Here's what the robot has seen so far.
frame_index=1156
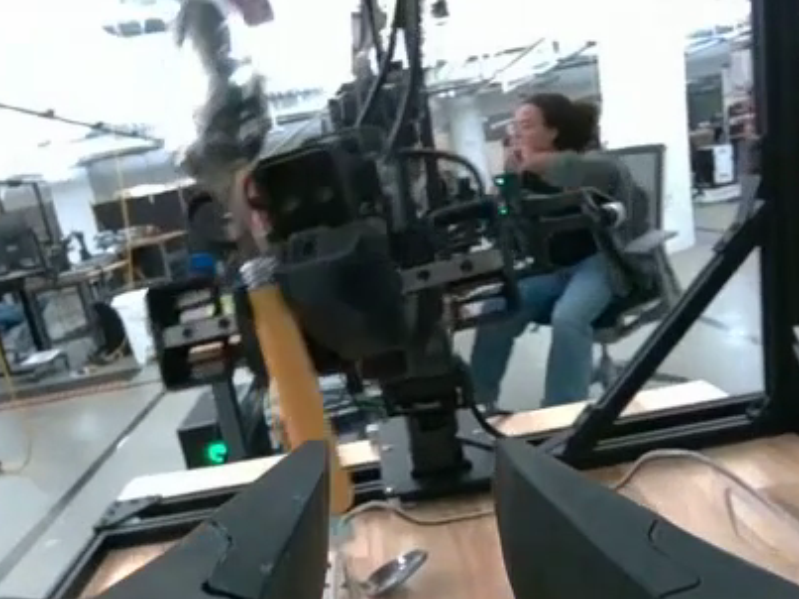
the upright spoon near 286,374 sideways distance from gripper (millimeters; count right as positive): -41
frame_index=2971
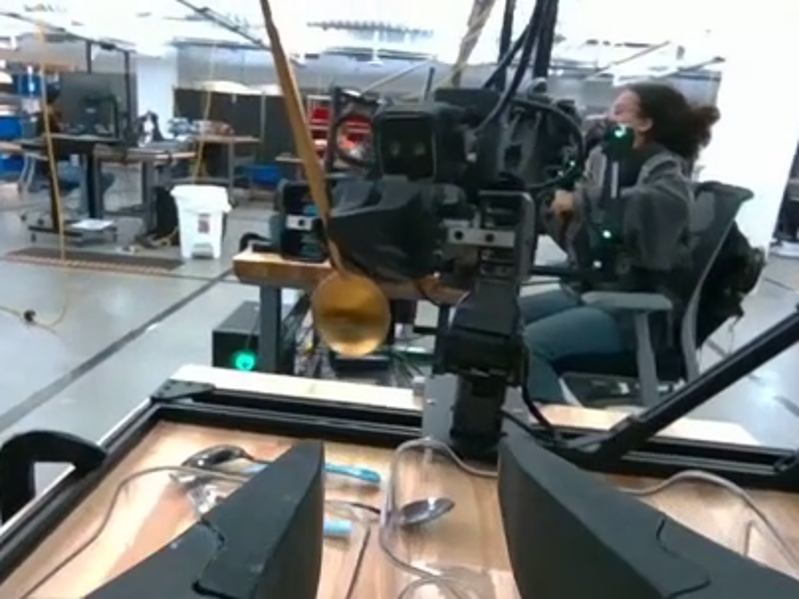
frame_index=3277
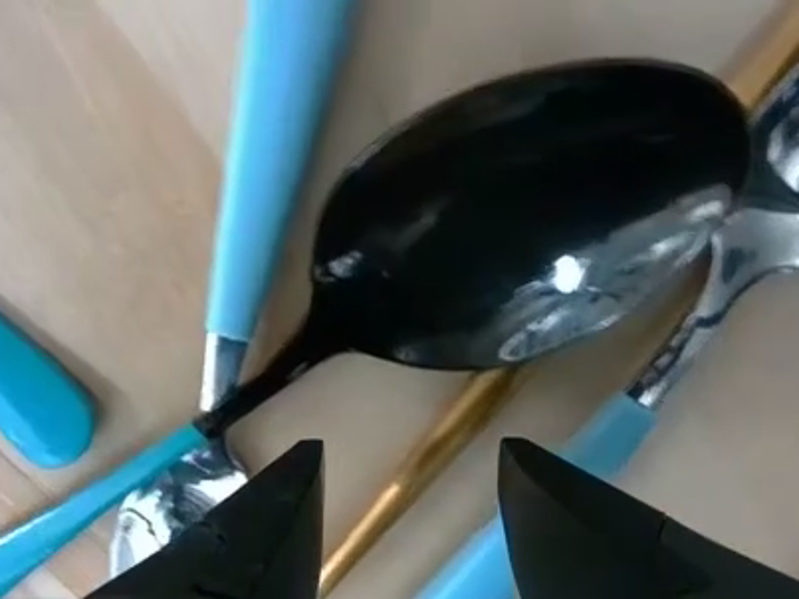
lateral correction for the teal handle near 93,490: left
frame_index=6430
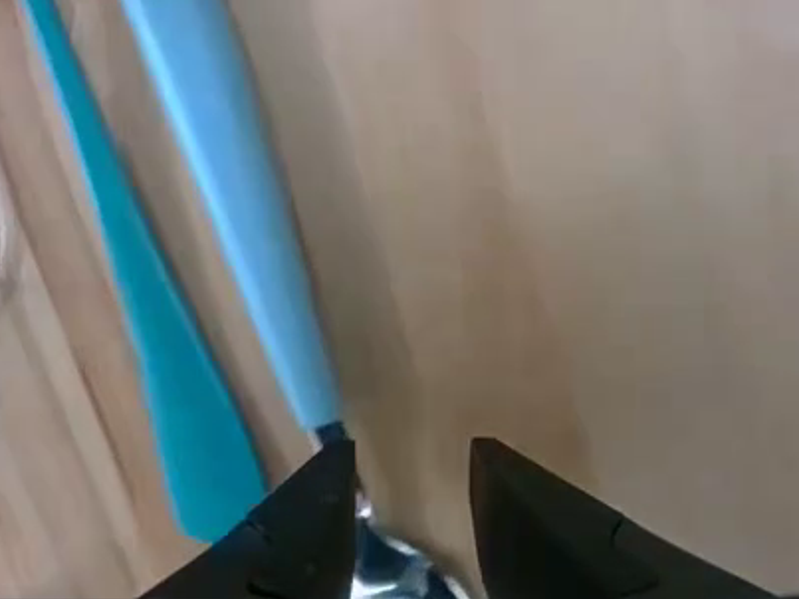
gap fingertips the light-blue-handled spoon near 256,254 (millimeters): 47
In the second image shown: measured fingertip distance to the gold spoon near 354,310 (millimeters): 289
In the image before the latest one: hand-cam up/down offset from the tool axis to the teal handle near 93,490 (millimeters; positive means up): -14
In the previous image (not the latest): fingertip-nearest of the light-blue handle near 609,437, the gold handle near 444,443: gold handle
